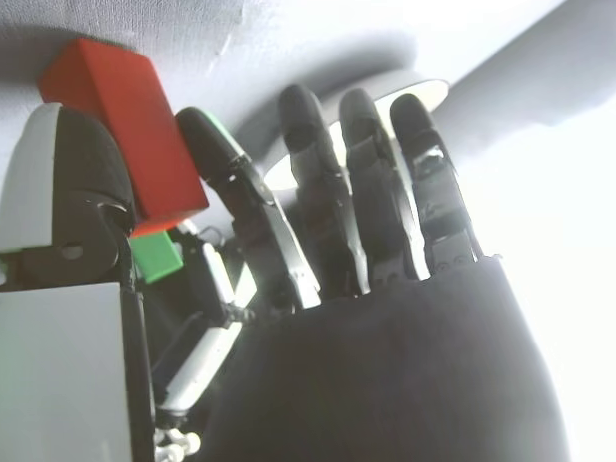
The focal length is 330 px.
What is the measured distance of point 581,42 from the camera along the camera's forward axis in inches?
13.29

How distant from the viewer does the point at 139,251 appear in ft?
0.784

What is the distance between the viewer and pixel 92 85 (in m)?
0.098

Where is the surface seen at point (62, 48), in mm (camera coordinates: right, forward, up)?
(-73, 104, 55)

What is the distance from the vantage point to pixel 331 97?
0.232 meters

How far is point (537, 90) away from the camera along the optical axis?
15.29 inches

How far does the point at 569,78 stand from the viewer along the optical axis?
1.190 ft

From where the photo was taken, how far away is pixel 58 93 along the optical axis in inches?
4.10

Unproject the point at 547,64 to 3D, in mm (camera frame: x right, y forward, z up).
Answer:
(277, 368, 193)

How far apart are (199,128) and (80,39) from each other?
0.039 metres

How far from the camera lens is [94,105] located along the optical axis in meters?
0.099

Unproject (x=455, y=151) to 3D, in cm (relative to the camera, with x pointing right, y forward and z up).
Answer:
(22.6, 49.6, 12.2)

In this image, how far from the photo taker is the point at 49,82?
0.106m
